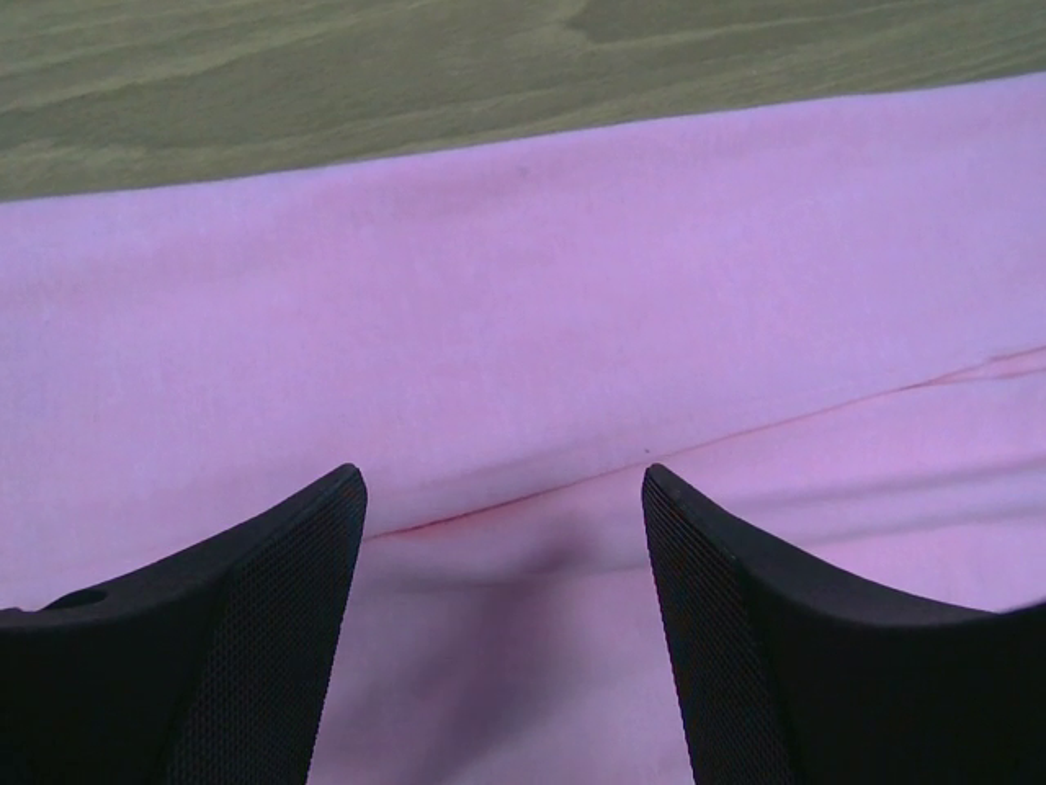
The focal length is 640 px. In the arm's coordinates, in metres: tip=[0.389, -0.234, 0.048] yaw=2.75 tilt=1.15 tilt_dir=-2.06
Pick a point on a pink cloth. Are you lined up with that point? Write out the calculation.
Pink cloth: at (782, 303)
Spot straight below the gripper: (485, 493)
Offset right in the picture ≈ 0.096 m
Offset up in the picture ≈ 0.062 m
Picture right, in the arm's axes = (cos(yaw), sin(yaw)) = (cos(2.75), sin(2.75)) = (-0.924, 0.382)
Picture up, in the arm's axes = (-sin(yaw), cos(yaw)) = (-0.382, -0.924)
Move = offset right * picture right + offset up * picture up = 0.096 * (-0.924, 0.382) + 0.062 * (-0.382, -0.924) = (-0.112, -0.021) m
Target = tip + move = (0.389, -0.234) + (-0.112, -0.021) = (0.277, -0.255) m
Length of the move = sqrt((-0.112)^2 + (-0.021)^2) = 0.114 m
Lined up (within 0.02 m)? 0.114 >= 0.02, so no
